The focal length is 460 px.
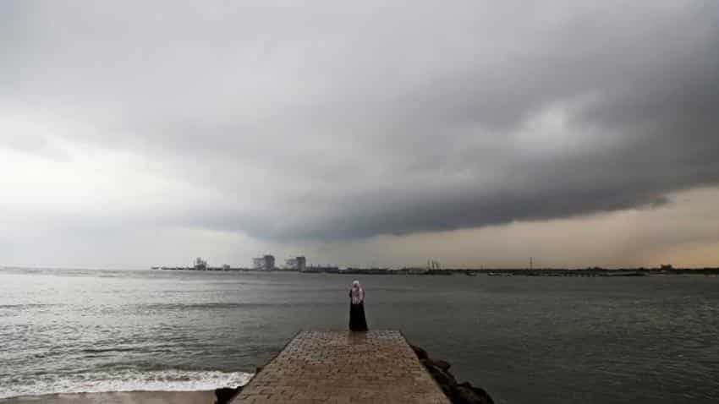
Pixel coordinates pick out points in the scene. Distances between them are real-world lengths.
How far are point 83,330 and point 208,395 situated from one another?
19239mm

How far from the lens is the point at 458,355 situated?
22.0 metres

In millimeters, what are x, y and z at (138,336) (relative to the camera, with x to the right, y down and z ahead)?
(-12768, 7787, 26766)

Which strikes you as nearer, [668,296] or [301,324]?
[301,324]

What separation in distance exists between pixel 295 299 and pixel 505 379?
1678 inches

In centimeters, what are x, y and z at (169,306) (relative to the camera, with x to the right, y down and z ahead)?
(-1927, 1060, 4706)

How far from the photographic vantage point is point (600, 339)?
27.5m

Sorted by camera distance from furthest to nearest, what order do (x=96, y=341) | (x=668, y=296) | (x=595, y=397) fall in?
(x=668, y=296)
(x=96, y=341)
(x=595, y=397)

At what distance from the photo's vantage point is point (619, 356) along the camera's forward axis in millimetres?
22484

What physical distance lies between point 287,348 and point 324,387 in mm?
4659

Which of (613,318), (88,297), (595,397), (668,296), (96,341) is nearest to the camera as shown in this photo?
(595,397)

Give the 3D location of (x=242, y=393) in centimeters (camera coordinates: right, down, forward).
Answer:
(-210, 344, 832)

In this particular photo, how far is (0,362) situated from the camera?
1961cm

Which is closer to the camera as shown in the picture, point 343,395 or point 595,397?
point 343,395

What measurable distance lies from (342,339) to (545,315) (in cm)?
3079

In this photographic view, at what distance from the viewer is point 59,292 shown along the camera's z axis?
6788 centimetres

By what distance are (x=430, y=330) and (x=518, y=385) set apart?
43.3 feet

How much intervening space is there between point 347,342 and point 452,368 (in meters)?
7.53

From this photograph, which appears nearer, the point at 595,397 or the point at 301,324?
the point at 595,397

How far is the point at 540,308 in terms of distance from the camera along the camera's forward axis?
46.8 meters

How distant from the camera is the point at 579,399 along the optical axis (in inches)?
604

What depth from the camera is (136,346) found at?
2356 cm

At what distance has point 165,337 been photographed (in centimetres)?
2650
